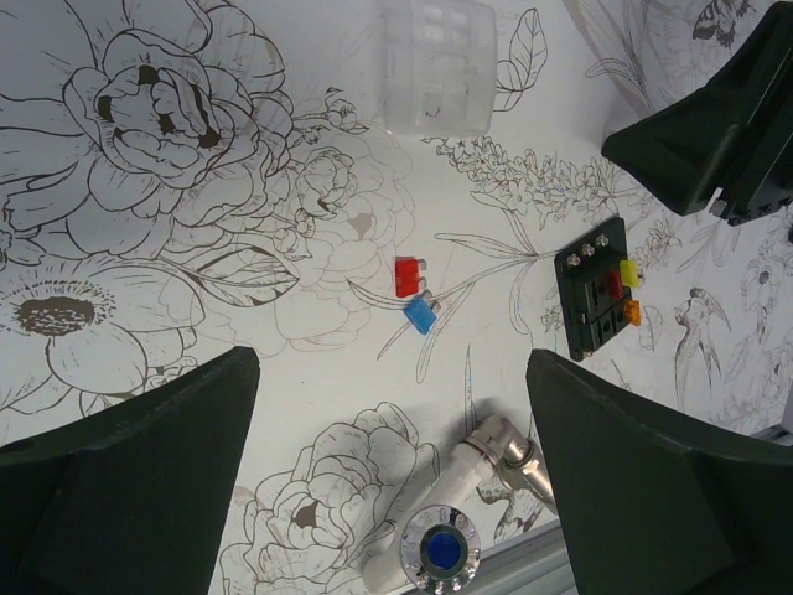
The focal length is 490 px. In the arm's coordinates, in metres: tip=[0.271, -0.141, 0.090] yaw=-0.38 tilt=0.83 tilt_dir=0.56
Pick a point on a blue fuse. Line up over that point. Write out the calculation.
Blue fuse: at (423, 315)
Spot straight below the gripper: (279, 301)
Gap right in the image ≈ 0.078 m
Gap up in the image ≈ -0.018 m
Image right, in the arm's axes = (cos(yaw), sin(yaw)) = (cos(-0.38), sin(-0.38)) = (0.929, -0.371)
Image up, in the arm's axes = (-sin(yaw), cos(yaw)) = (0.371, 0.929)
Move = gap right * image right + gap up * image up = 0.078 * (0.929, -0.371) + (-0.018) * (0.371, 0.929) = (0.066, -0.046) m
New position = tip + move = (0.271, -0.141) + (0.066, -0.046) = (0.337, -0.187) m
Length of the move = sqrt(0.066^2 + (-0.046)^2) = 0.080 m
Lined up before the move (within 0.02 m)? 0.080 >= 0.02, so no
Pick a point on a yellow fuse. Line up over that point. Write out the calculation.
Yellow fuse: at (628, 269)
Spot straight below the gripper: (279, 301)
Gap right in the image ≈ 0.228 m
Gap up in the image ≈ -0.004 m
Image right, in the arm's axes = (cos(yaw), sin(yaw)) = (cos(-0.38), sin(-0.38)) = (0.929, -0.371)
Image up, in the arm's axes = (-sin(yaw), cos(yaw)) = (0.371, 0.929)
Move = gap right * image right + gap up * image up = 0.228 * (0.929, -0.371) + (-0.004) * (0.371, 0.929) = (0.210, -0.088) m
New position = tip + move = (0.271, -0.141) + (0.210, -0.088) = (0.481, -0.229) m
Length of the move = sqrt(0.210^2 + (-0.088)^2) = 0.228 m
Lined up before the move (within 0.02 m)? 0.228 >= 0.02, so no
